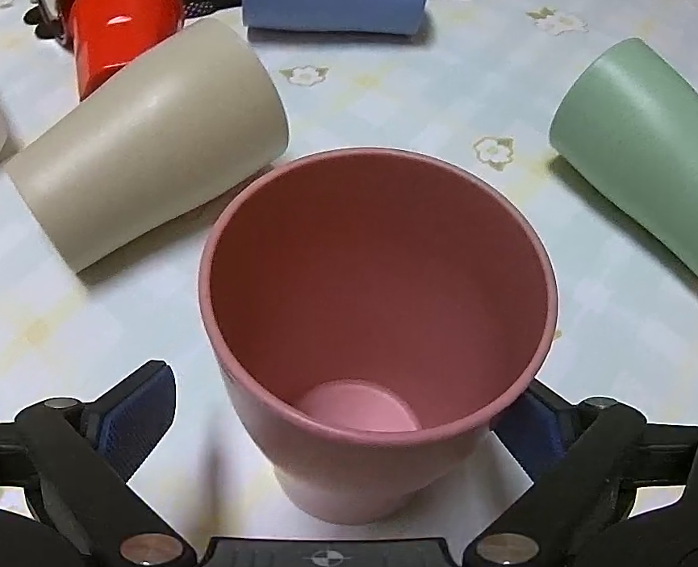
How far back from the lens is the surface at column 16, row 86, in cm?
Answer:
around 31.1 centimeters
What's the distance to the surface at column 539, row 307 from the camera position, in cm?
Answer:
around 11.7 centimeters
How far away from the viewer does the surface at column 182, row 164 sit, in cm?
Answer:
around 22.0 centimeters
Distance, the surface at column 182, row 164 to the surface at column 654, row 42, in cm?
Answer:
around 34.8 centimeters
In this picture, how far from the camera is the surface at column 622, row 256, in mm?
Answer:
around 256 millimeters
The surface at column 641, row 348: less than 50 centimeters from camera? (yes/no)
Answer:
yes
